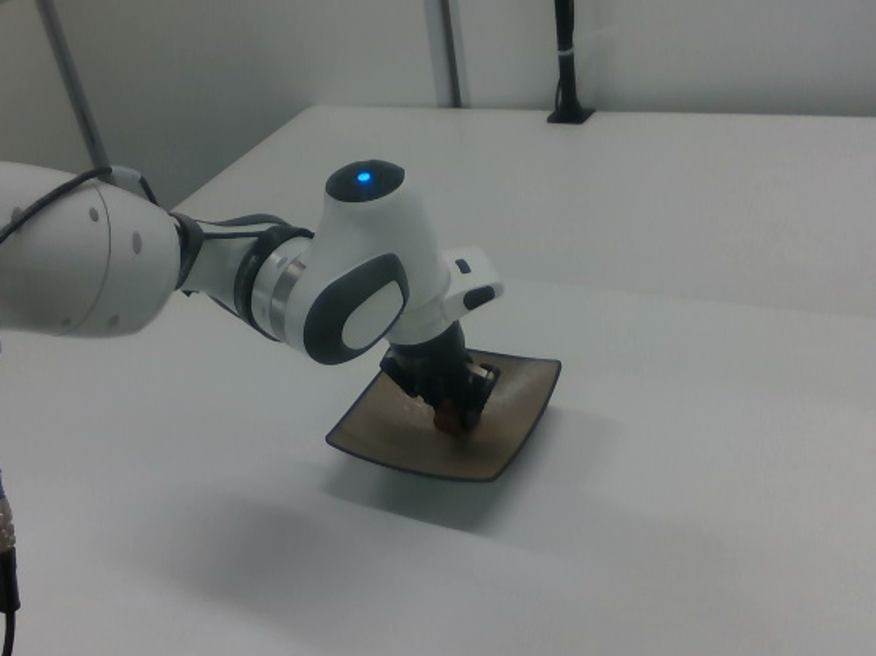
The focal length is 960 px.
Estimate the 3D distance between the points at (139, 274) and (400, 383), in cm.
46.1
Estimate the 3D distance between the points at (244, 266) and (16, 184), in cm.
28.5
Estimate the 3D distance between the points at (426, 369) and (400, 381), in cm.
9.3
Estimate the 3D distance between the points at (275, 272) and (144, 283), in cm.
19.8
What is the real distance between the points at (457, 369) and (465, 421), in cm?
9.7
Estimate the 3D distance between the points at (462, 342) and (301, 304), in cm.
22.8
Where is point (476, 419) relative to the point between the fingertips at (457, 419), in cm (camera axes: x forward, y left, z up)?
-2.1, -1.9, 0.2
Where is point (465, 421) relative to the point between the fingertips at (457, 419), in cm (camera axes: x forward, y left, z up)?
-2.9, -0.6, 0.2
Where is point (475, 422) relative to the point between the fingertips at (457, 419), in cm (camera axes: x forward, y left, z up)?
-2.7, -1.6, 0.0
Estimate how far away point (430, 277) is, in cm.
87.7
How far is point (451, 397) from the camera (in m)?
1.007
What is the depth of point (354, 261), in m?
0.806
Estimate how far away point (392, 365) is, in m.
1.033
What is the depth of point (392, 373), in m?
1.035
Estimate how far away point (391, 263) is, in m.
0.822
